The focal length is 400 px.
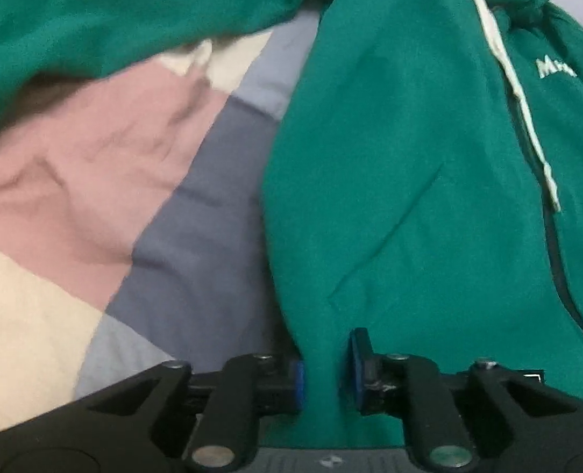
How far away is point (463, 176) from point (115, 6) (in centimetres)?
29.9

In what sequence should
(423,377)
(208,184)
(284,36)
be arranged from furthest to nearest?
(284,36) → (208,184) → (423,377)

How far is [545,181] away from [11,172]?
437 millimetres

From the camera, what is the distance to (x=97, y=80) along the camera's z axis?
0.826 ft

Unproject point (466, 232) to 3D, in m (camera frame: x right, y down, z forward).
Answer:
(0.119, -0.003, 0.259)

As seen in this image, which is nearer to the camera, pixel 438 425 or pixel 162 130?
pixel 438 425

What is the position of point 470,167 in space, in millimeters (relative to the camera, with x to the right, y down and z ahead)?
(137, -54, 288)

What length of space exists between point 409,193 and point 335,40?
128mm

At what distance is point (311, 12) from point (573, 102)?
1.105 ft

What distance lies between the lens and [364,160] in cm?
25.5

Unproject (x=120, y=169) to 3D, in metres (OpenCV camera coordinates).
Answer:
(-0.102, -0.040, 0.223)

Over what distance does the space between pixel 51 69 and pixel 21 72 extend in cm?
2.3

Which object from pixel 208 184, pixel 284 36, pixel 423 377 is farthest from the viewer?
pixel 284 36

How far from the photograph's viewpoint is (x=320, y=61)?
26.4 cm

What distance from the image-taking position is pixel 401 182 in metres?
0.258

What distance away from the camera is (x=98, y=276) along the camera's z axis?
188 millimetres

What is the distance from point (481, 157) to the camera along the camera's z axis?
29.4cm

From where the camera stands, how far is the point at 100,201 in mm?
206

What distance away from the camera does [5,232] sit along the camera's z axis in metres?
0.183

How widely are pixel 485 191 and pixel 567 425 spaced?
0.254 meters

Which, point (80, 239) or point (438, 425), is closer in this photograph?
point (438, 425)

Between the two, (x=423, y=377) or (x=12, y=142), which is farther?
(x=12, y=142)

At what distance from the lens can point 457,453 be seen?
0.057 m
